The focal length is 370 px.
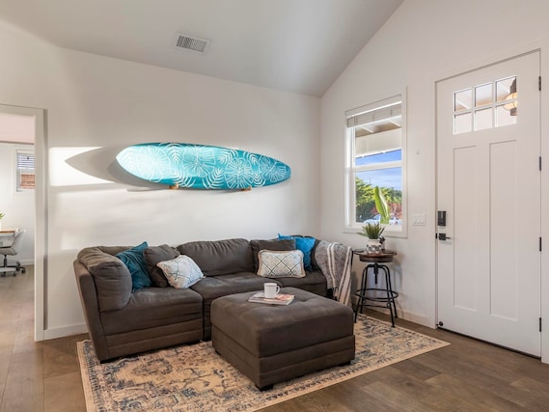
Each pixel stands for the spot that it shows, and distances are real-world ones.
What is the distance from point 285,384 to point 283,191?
278 centimetres

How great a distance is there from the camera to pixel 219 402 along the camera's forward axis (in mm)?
2223

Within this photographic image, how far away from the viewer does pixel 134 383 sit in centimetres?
249

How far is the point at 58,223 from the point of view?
350 cm

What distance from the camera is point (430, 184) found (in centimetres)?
363

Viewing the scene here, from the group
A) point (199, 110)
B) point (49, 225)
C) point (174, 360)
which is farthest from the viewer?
point (199, 110)

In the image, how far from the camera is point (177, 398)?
2.28m

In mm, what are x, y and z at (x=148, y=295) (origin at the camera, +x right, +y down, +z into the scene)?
(-1048, 745, 3085)

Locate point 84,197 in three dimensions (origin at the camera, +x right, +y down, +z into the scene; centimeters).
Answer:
(-184, -8, 361)

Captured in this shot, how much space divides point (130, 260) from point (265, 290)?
1.34 m

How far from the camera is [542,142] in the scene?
110 inches

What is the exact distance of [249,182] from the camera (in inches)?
176

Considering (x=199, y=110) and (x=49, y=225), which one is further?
(x=199, y=110)

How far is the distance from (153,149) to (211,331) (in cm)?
194

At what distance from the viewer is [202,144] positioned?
423cm

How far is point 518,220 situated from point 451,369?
1.32 meters

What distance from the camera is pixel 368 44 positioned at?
4.37 m

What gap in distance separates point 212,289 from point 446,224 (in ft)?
7.53

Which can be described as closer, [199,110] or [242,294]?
[242,294]

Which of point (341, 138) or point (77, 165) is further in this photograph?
point (341, 138)

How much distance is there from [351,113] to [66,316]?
3.85 meters

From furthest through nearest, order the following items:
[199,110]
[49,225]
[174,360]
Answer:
[199,110] → [49,225] → [174,360]

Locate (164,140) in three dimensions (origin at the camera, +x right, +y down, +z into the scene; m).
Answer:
(-1.18, -0.71, 3.99)
